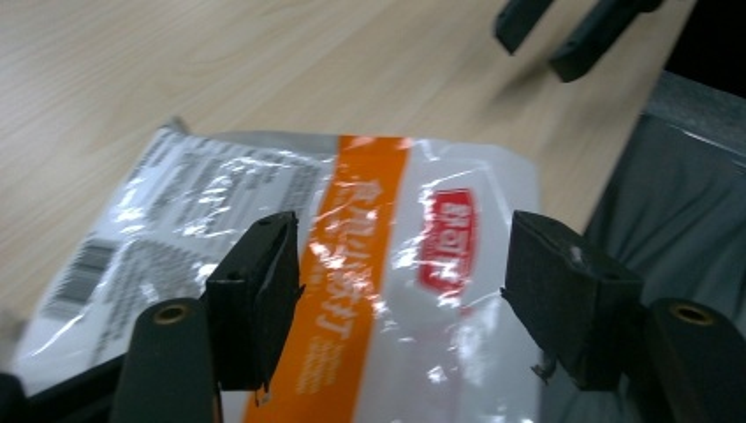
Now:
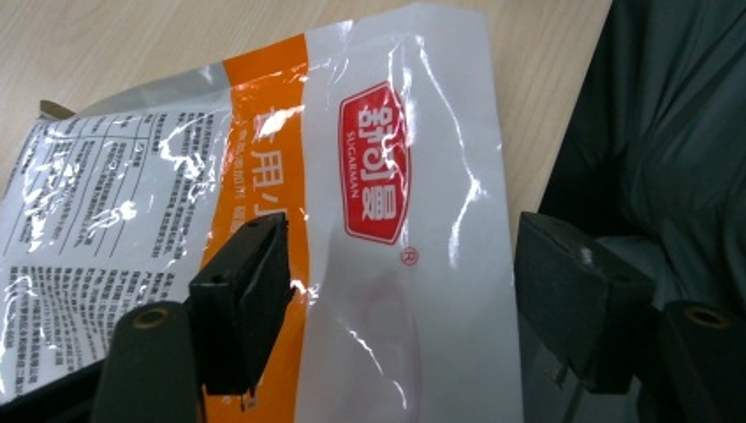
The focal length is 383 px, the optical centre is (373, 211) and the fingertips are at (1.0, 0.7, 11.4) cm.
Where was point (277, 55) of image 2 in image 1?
[382, 145]
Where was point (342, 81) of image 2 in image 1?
[432, 179]
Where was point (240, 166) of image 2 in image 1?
[335, 214]
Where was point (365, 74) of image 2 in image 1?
[452, 179]
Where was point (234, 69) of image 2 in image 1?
[345, 143]
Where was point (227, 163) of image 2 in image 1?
[324, 209]
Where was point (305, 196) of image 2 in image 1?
[387, 250]
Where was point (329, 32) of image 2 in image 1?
[427, 143]
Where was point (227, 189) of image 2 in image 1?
[320, 228]
